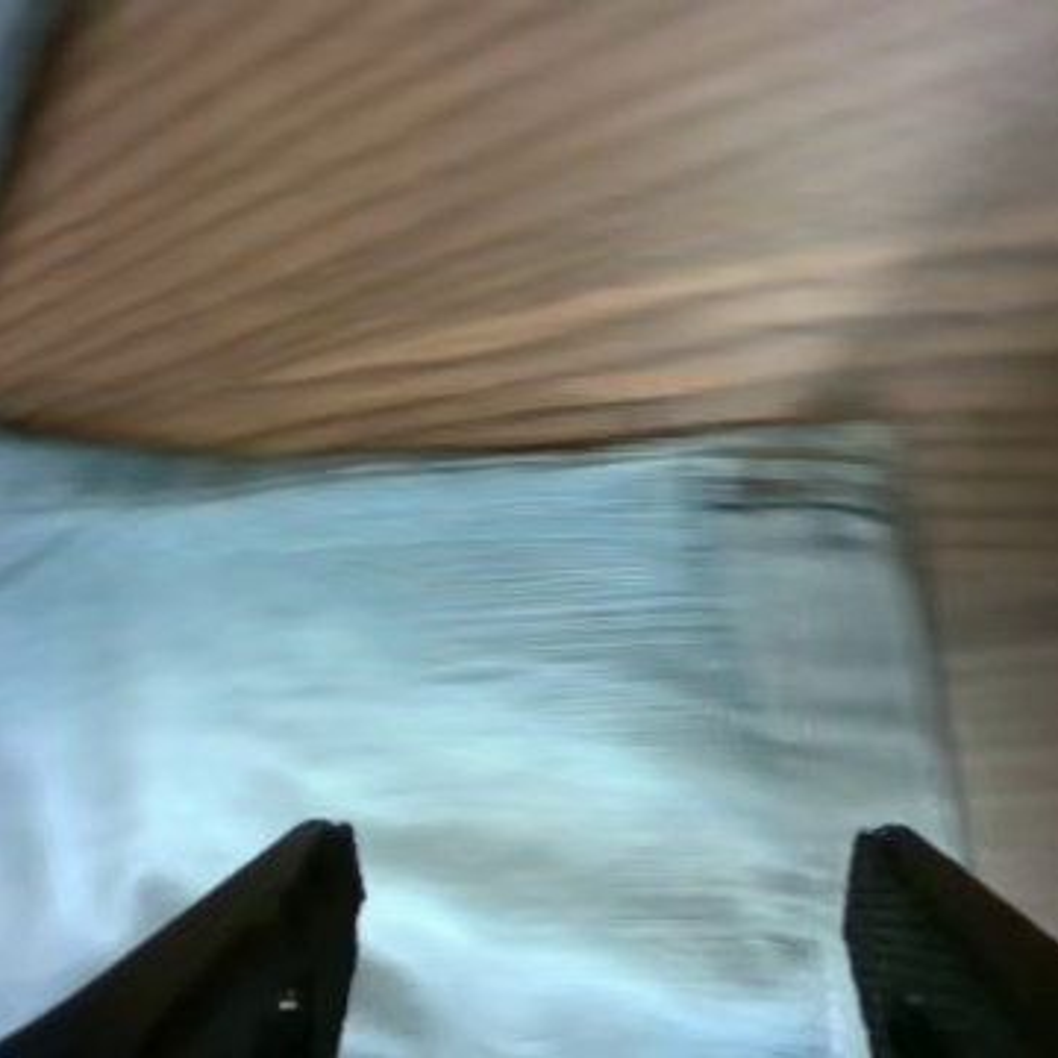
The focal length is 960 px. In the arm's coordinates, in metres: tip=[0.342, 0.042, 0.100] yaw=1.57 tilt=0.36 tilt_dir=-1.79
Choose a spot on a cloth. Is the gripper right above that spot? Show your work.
Cloth: at (57, 659)
Where the gripper would land: (790, 525)
Offset right in the picture ≈ -0.217 m
Offset up in the picture ≈ -0.073 m
Picture right, in the arm's axes = (cos(yaw), sin(yaw)) = (cos(1.57), sin(1.57)) = (0.001, 1.000)
Picture up, in the arm's axes = (-sin(yaw), cos(yaw)) = (-1.000, 0.001)
Move = offset right · picture right + offset up · picture up = -0.217 · (0.001, 1.000) + (-0.073) · (-1.000, 0.001) = (0.073, -0.217) m
Goal = tip + move = (0.342, 0.042) + (0.073, -0.217) = (0.415, -0.175) m
Length of the move = √(0.073² + (-0.217)²) = 0.229 m
Lined up (within 0.02 m)? 0.229 ≥ 0.02, so no
